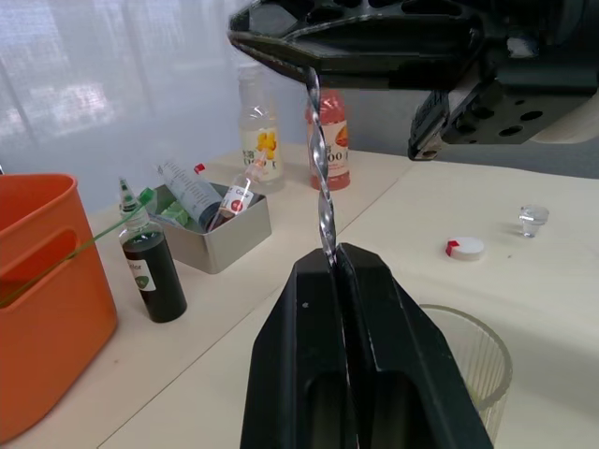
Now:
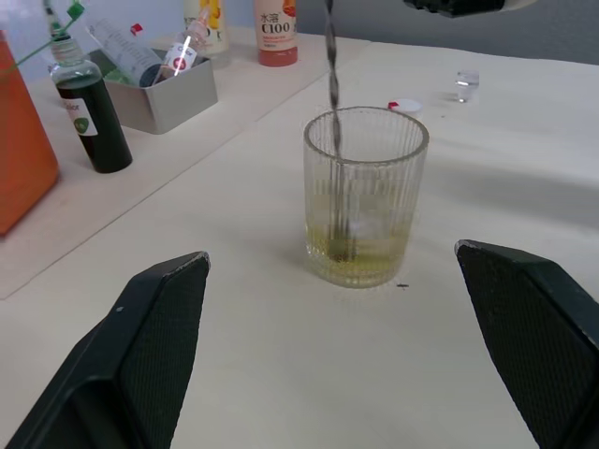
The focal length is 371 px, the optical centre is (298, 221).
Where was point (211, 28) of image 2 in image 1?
[267, 159]
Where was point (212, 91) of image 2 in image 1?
[267, 223]
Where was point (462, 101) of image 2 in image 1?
[528, 235]
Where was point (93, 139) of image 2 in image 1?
[150, 293]
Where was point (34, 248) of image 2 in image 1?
[84, 422]
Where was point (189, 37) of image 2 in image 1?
[247, 182]
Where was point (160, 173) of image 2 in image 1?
[213, 325]
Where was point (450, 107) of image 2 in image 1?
[515, 242]
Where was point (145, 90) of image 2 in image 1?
[204, 236]
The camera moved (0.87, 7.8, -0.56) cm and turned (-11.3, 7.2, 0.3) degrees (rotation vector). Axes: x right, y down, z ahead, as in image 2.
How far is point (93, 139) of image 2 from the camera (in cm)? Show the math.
In image 1: (150, 293)
Lens distortion: small
With the camera's turn undone = (150, 293) rotated by (11.3, -7.2, -0.3) degrees = (96, 222)
Parallax in y = 222 - 139 = 83 px
Pixels from centre = 222 - 221 = 1 px
Depth = (focal length * move down - pixels from centre * move ahead) / parallax = (371 * 7.8 - 1 * (-0.56)) / 83 = (2893.8 - (-0.56)) / 83 = 2894.36 / 83 = 34.9 cm
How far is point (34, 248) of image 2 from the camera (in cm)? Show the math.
In image 1: (84, 422)
Lens distortion: small
With the camera's turn undone = (84, 422) rotated by (11.3, -7.2, -0.3) degrees = (40, 349)
Parallax in y = 349 - 248 = 101 px
Pixels from centre = 349 - 221 = 128 px
Depth = (focal length * move down - pixels from centre * move ahead) / parallax = (371 * 7.8 - 128 * (-0.56)) / 101 = (2893.8 - (-71.68)) / 101 = 2965.48 / 101 = 29.4 cm
